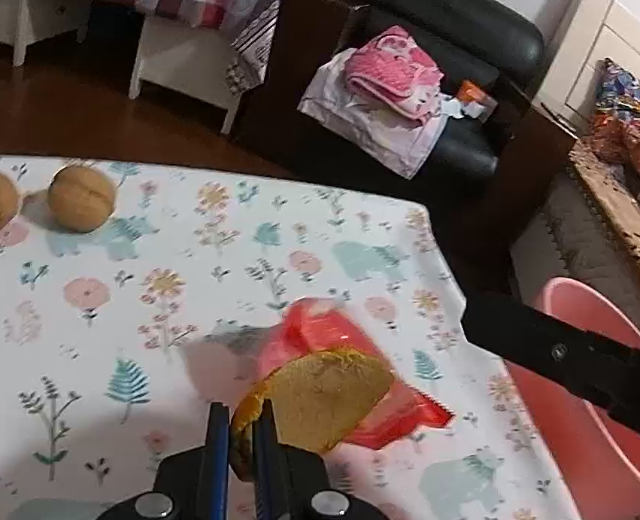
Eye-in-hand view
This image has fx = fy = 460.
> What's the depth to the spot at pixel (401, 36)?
136.2 cm.
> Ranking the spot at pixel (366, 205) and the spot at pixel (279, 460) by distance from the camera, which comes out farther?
The spot at pixel (366, 205).
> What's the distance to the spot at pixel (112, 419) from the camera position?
16.8 cm.
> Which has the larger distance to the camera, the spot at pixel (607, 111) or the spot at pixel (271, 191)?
The spot at pixel (607, 111).
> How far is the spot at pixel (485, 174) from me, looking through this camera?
124.8 cm.
